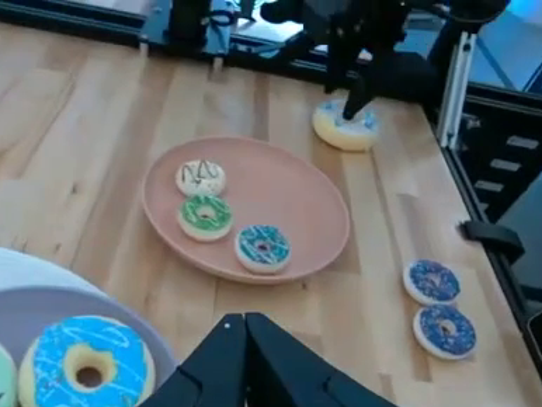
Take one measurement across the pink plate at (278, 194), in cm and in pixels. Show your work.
True span ≈ 19.3 cm
Edges: (145, 210), (347, 210)
Apparent span = 347 − 145 = 202 px
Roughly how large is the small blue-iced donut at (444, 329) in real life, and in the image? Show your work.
True span ≈ 4.9 cm
Edges: (414, 331), (473, 331)
Apparent span = 473 − 414 = 59 px
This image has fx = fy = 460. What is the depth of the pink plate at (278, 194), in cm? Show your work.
Depth = focal length × true span / apparent span = 460 × 19.3 / 202 = 44.0 cm
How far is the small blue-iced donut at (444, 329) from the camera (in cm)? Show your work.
Depth = focal length × true span / apparent span = 460 × 4.9 / 59 = 38.2 cm
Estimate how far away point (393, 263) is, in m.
0.436
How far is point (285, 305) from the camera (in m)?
0.381
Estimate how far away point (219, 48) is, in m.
0.645
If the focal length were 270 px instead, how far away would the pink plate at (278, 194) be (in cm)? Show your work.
Depth = focal length × true span / apparent span = 270 × 19.3 / 202 = 25.8 cm
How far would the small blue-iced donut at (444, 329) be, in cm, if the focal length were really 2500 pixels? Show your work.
Depth = focal length × true span / apparent span = 2500 × 4.9 / 59 = 207.6 cm
